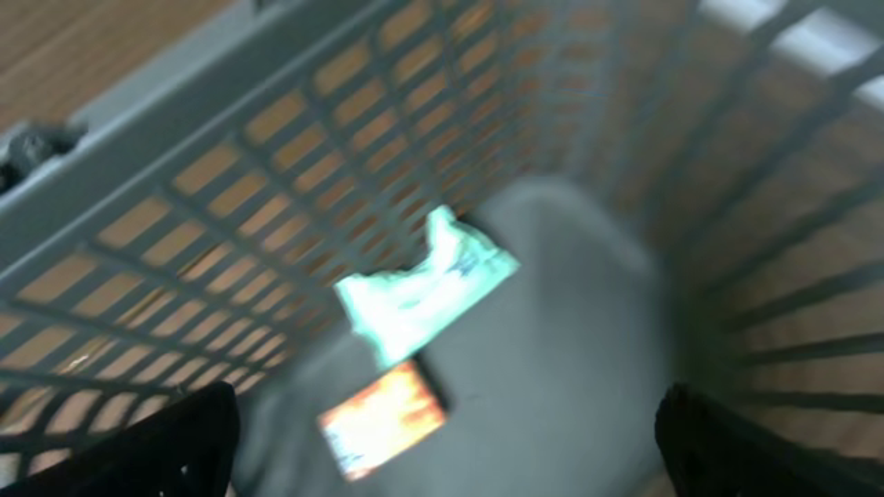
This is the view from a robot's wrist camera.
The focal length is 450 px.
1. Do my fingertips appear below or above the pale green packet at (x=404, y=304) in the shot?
below
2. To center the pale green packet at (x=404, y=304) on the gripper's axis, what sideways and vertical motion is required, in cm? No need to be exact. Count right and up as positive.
[-3, -11]
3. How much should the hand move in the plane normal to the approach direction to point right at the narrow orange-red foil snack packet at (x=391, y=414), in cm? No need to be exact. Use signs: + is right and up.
[-4, -17]
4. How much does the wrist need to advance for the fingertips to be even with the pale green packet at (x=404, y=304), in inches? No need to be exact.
8
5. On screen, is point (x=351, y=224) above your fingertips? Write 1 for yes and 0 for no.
1
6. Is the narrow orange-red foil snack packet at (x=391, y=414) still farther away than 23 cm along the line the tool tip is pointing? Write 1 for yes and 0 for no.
0
